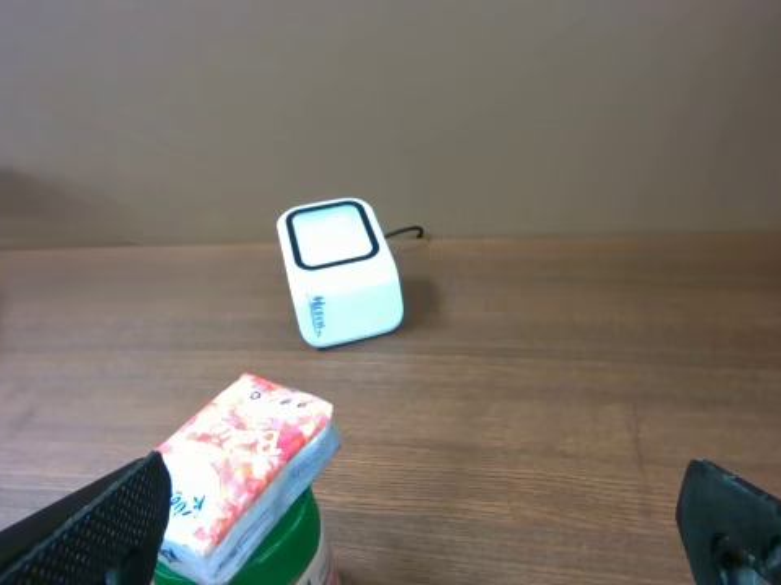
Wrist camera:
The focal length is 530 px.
1. Were the two exactly the same model, which would appear tinier in this gripper's view, the green-lidded jar or the white cube scanner?
the white cube scanner
2. Assuming they are the same real size, which would fill less of this camera's frame, the white cube scanner or the green-lidded jar?
the white cube scanner
3. In an image editor, if I drag the white cube scanner horizontally until it overlaps the gripper, which direction, left or right, do I drag?
right
4. If the image were displayed upside down on a monitor, which of the green-lidded jar or the white cube scanner would a viewer see further down the screen?
the white cube scanner
